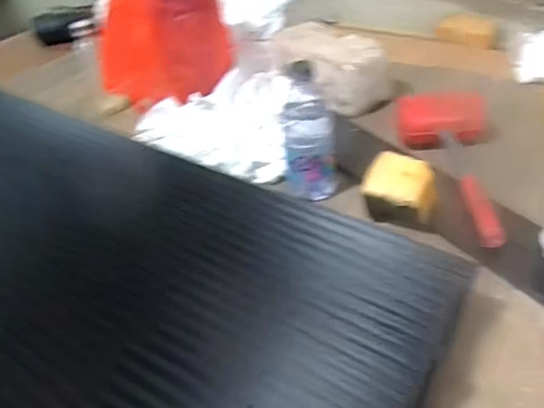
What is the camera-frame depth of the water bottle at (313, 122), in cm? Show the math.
Edge pixels: (302, 59), (315, 201)
True size parallel to the image plane ≈ 19.5 cm
Size in the image = √((315 - 302)² + (201 - 59)²) = 143 px
Focal length ≈ 490 px
Depth = focal length × true size / size in the image = 490 × 19.5 / 143 = 66.8 cm
